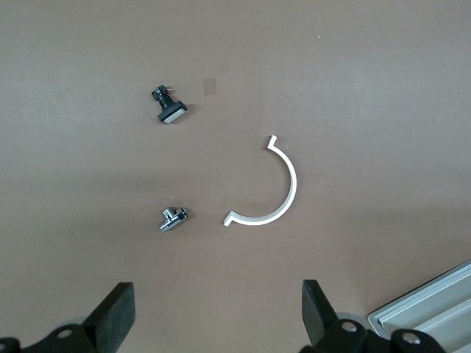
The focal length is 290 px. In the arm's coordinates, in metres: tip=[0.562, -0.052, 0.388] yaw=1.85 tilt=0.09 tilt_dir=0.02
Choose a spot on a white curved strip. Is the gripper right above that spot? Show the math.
White curved strip: pixel (249, 220)
Where the gripper would land: (237, 175)
Error right in the picture ≈ 0.021 m
Error up in the picture ≈ -0.088 m
Picture right, in the arm's axes = (cos(yaw), sin(yaw)) = (cos(1.85), sin(1.85)) = (-0.276, 0.961)
Picture up, in the arm's axes = (-sin(yaw), cos(yaw)) = (-0.961, -0.276)
Move = error right * picture right + error up * picture up = 0.021 * (-0.276, 0.961) + (-0.088) * (-0.961, -0.276) = (0.079, 0.044) m
Target = tip + move = (0.562, -0.052) + (0.079, 0.044) = (0.641, -0.008) m
Length of the move = sqrt(0.079^2 + 0.044^2) = 0.090 m
Lined up (within 0.02 m)? 0.090 >= 0.02, so no
